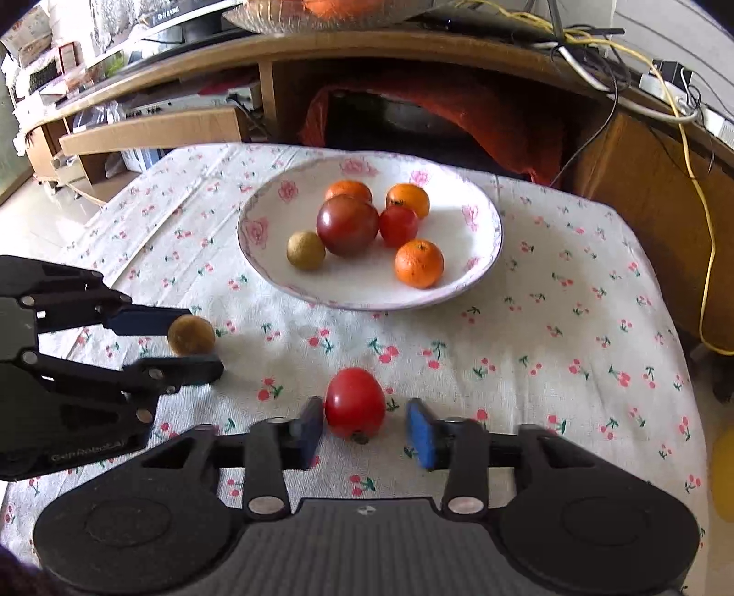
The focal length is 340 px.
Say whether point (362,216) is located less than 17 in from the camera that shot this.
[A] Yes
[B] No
A

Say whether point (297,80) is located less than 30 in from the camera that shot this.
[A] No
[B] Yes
B

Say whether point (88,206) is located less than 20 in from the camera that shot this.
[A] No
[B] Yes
A

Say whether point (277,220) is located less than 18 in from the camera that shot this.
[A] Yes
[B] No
A

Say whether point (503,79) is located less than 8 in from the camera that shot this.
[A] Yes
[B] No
B

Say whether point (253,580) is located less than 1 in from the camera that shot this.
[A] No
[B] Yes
A

